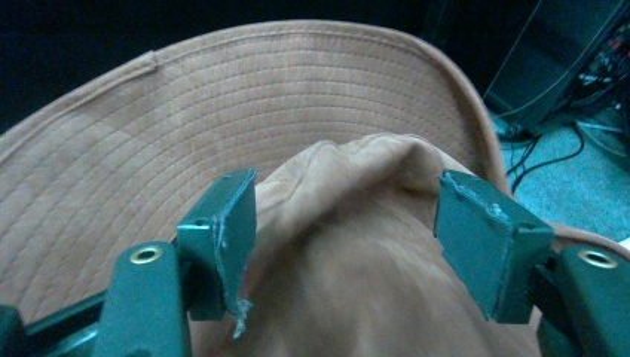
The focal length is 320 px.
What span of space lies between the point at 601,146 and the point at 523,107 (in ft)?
1.607

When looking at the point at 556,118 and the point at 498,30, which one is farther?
the point at 556,118

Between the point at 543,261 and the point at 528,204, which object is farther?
the point at 528,204

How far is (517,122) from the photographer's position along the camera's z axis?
1411 mm

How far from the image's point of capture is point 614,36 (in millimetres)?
1137

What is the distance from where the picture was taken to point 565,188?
132.3 cm

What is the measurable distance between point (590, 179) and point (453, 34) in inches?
33.10

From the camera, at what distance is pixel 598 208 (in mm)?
1256

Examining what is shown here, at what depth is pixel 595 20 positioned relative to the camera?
107.4 centimetres

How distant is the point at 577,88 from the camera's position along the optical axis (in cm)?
136.0

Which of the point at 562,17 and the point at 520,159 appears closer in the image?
the point at 562,17

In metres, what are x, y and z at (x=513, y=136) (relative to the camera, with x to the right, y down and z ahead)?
(0.911, -0.192, 1.471)

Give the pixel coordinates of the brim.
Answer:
(223,95)

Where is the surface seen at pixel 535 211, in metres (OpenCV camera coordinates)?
(0.854, 0.131, 1.238)

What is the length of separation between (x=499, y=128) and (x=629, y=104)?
61.8cm

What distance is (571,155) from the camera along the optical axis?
145.0 cm

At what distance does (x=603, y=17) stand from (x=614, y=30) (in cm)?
7.7

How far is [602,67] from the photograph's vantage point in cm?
131.2
